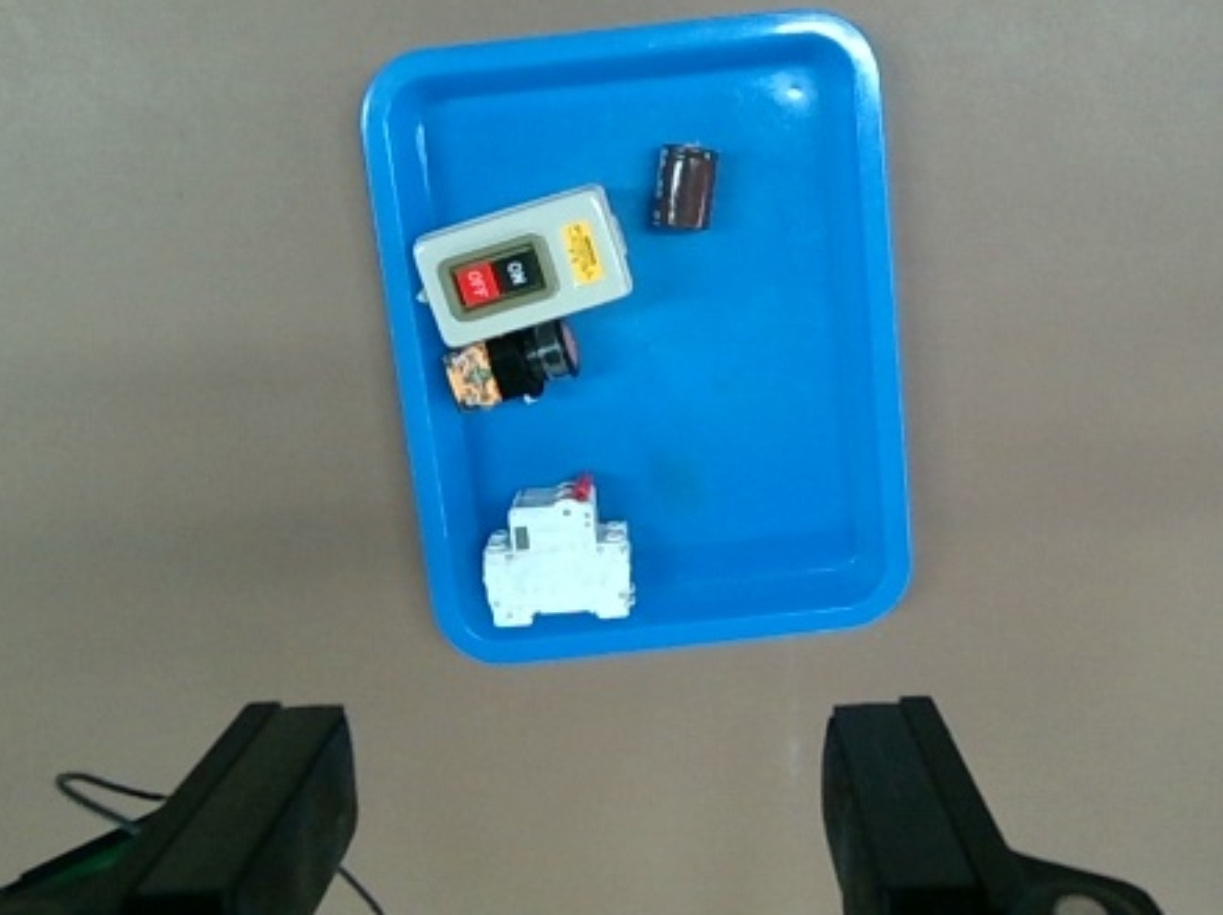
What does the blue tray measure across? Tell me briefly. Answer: The true width of the blue tray is 10.3 inches.
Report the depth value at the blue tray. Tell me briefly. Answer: The blue tray appears at a camera distance of 23.7 inches.
